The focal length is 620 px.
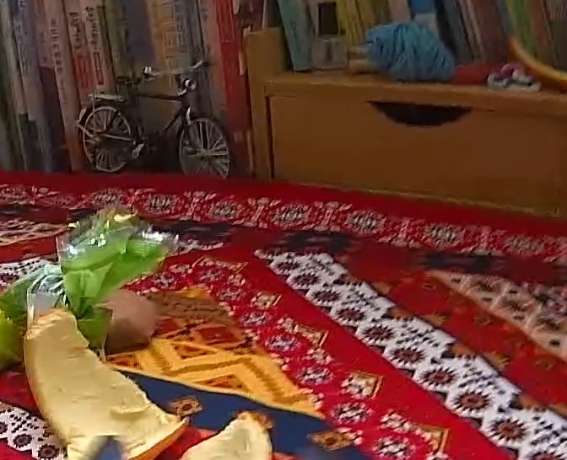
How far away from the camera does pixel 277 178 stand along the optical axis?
0.500m

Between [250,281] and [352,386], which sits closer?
[352,386]

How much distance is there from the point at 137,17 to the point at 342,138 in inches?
8.66

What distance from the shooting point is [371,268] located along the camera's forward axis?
0.365 m

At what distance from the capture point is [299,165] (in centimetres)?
49.0

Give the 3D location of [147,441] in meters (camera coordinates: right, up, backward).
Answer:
(-0.049, -0.077, -0.216)

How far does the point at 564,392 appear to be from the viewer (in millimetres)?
254

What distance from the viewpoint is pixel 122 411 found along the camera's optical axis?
0.738 ft

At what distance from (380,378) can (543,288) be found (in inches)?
5.01

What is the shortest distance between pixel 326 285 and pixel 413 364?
0.085 metres

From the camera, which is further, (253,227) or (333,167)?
(333,167)

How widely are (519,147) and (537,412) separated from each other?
0.235 m

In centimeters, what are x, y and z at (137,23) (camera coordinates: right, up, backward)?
(-12.7, 18.8, -53.4)

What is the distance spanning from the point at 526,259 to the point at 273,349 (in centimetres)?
17.5

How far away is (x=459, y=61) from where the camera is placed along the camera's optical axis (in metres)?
0.469

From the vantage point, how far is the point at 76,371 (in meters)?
0.230

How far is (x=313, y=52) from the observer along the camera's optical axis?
0.493 meters

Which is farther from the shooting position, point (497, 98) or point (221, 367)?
point (497, 98)

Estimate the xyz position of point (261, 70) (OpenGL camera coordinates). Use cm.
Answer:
(-1.5, 12.7, -48.9)

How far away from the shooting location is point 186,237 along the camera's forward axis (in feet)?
1.392

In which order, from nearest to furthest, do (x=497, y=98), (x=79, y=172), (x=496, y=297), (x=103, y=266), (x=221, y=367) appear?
(x=103, y=266), (x=221, y=367), (x=496, y=297), (x=497, y=98), (x=79, y=172)

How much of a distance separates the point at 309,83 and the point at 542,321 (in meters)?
0.254

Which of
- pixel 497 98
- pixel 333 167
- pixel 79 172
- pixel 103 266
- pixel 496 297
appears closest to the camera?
pixel 103 266
